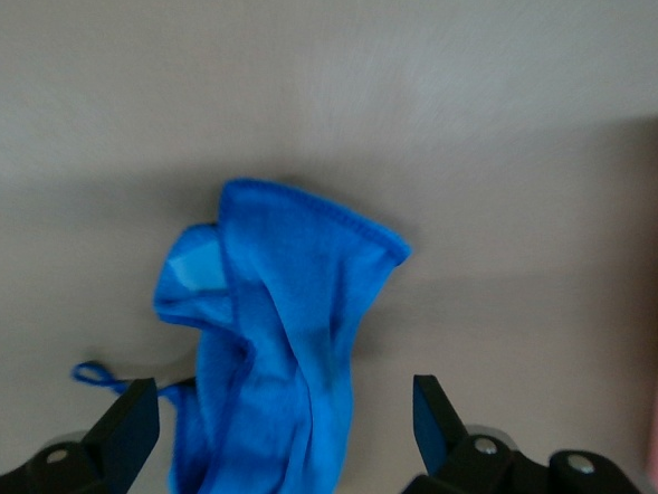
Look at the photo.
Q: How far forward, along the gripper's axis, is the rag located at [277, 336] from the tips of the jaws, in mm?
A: Along the tool axis, the rag located at [277, 336] sits beyond the tool tip by 40 mm.
